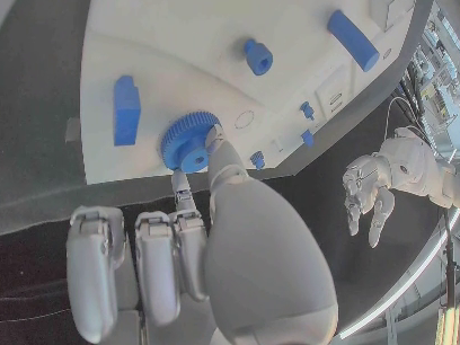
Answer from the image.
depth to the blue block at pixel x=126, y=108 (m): 0.056
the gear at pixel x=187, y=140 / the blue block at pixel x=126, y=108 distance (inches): 2.4
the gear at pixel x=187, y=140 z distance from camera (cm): 11.6
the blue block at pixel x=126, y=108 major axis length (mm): 31
